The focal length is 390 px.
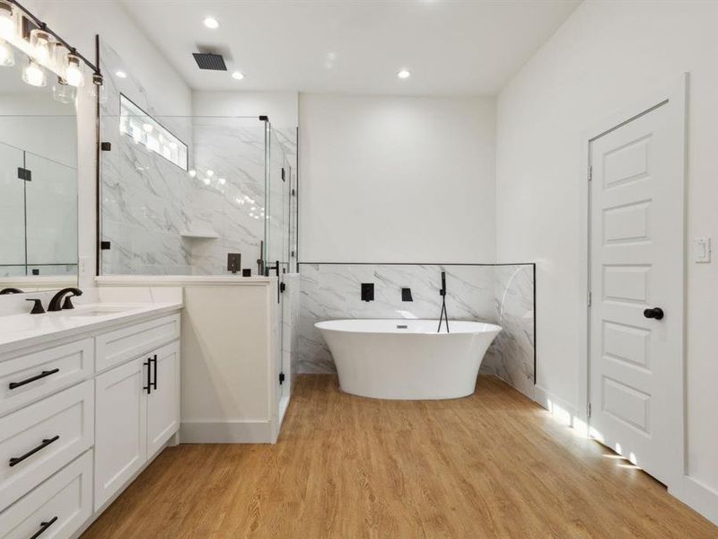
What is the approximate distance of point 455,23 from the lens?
293cm

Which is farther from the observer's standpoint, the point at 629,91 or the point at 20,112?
the point at 629,91

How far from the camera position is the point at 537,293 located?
3.30 m

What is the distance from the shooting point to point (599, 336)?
2.50 m

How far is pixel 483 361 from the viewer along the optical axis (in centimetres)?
410

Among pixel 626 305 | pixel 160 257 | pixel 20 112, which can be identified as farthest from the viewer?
pixel 160 257

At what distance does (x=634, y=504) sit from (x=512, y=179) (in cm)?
280

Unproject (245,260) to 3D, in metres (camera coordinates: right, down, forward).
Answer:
(-0.87, -0.07, 2.96)

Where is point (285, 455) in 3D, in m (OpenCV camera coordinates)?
(-0.42, 1.06, 2.22)

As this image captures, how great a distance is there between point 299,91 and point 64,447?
3.64 metres

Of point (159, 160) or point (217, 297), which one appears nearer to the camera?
point (217, 297)

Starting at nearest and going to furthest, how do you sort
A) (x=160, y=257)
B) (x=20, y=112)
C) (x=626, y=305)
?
1. (x=20, y=112)
2. (x=626, y=305)
3. (x=160, y=257)

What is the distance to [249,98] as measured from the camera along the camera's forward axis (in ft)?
12.9

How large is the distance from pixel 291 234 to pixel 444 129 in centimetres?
200

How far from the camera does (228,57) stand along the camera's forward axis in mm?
3310

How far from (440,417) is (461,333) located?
667mm

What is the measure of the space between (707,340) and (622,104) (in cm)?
139

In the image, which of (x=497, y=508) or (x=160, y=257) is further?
(x=160, y=257)

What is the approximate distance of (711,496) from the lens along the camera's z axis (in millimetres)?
1721

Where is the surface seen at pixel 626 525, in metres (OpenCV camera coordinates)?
(1.12, 1.07, 1.68)

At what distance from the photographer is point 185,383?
232 centimetres

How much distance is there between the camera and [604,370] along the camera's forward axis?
246cm

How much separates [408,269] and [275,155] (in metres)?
1.80
